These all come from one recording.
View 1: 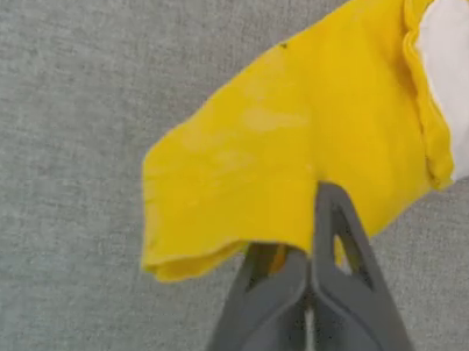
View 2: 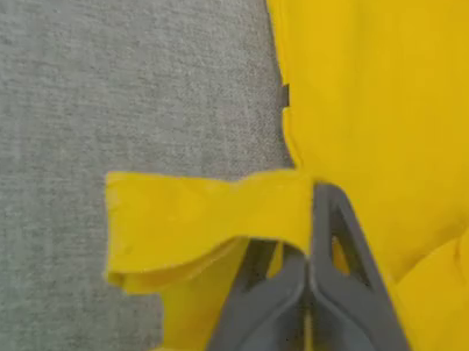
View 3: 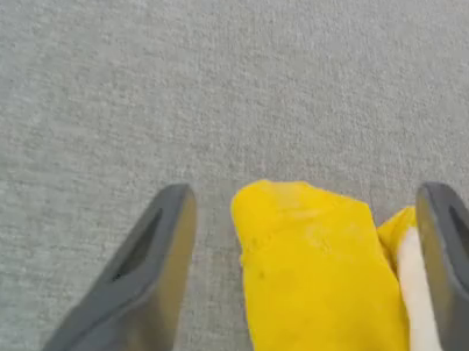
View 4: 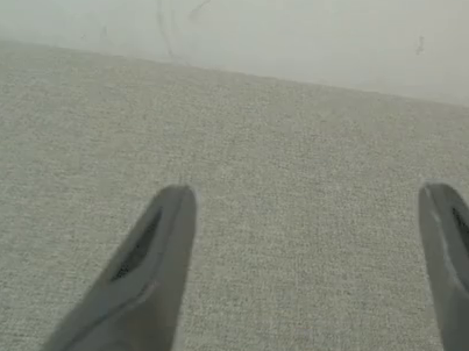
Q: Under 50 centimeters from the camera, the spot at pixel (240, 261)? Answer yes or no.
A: yes
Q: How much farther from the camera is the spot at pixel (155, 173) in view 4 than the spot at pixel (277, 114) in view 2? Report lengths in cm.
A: 15.3 centimeters
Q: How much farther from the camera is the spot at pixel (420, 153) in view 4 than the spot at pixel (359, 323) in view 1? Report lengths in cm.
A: 28.2 centimeters
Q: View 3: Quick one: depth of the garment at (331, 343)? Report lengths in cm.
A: 15.7 centimeters
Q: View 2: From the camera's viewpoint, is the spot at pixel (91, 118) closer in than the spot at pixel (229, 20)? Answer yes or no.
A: yes
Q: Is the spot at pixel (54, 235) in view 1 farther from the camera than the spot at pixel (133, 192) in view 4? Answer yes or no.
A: no
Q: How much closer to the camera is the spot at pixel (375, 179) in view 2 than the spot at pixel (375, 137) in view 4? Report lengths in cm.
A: 19.3 centimeters
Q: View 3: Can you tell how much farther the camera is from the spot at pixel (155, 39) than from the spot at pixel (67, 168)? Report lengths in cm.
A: 3.7 centimeters
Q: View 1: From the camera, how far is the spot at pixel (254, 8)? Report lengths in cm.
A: 17.7 centimeters
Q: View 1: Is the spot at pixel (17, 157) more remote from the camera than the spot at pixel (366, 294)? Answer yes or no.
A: yes
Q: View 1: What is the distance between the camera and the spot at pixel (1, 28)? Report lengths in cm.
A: 15.2 centimeters
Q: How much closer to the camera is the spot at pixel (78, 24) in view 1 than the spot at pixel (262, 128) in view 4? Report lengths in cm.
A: 21.6 centimeters
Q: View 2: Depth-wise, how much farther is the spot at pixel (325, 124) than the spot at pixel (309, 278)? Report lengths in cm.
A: 9.3 centimeters
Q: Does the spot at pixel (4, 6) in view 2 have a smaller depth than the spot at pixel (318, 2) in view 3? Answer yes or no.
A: yes
